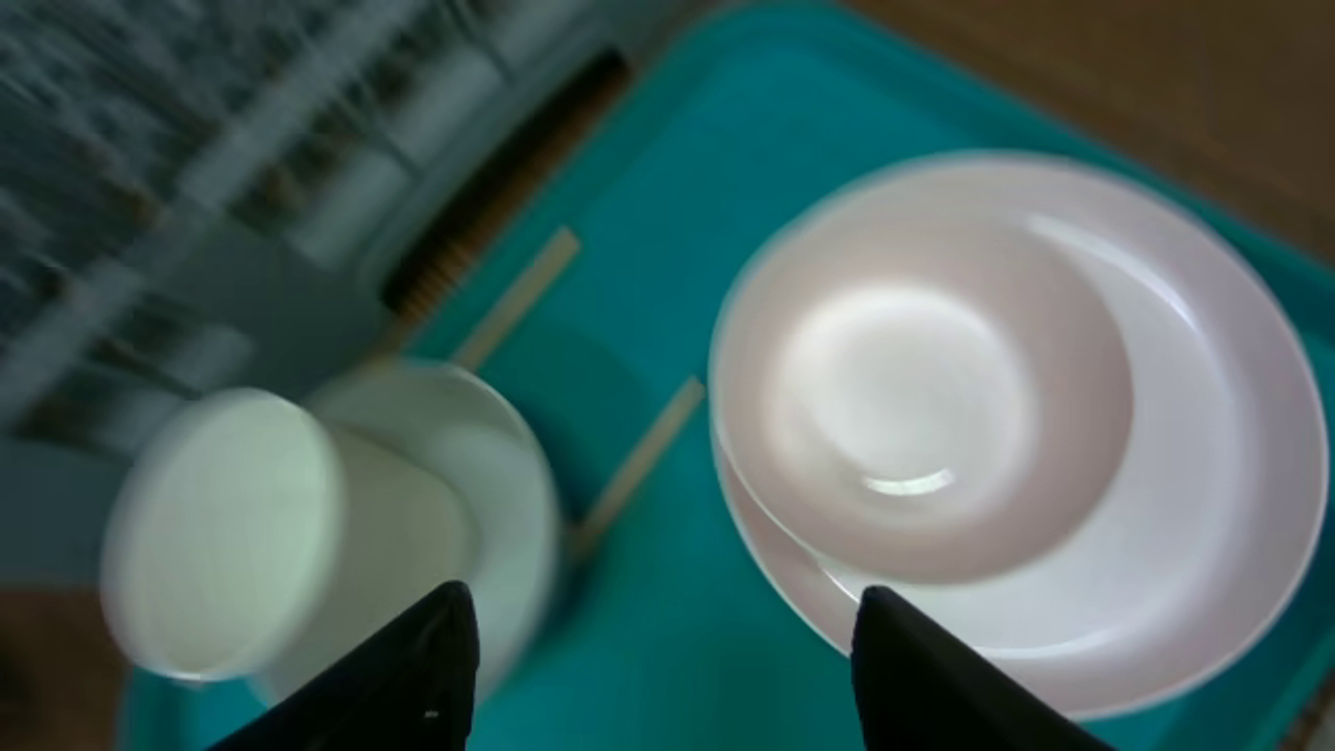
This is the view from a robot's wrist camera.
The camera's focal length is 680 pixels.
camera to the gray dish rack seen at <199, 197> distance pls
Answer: 20.8cm
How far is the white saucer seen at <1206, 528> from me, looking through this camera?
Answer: 21.3cm
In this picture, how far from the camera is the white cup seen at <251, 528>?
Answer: 19.2cm
